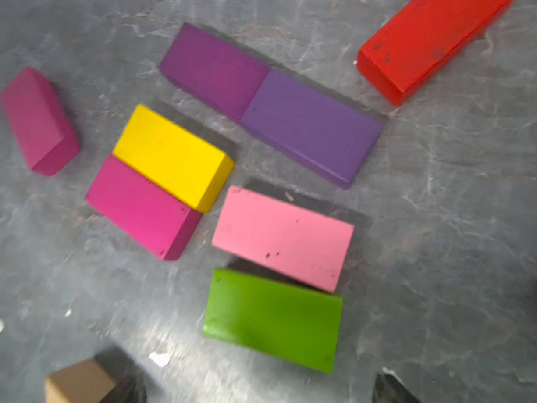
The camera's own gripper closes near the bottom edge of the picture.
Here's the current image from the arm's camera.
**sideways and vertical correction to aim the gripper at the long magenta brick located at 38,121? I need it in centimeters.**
13.6 to the left / 5.9 up

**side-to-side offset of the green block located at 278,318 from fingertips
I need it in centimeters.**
0.7 to the right

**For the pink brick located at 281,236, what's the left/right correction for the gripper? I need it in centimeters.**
0.9 to the right

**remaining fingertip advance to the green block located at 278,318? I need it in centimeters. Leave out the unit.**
3.6

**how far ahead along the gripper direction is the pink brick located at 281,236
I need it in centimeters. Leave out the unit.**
5.5

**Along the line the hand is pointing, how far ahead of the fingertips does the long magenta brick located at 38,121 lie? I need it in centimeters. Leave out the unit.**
12.2

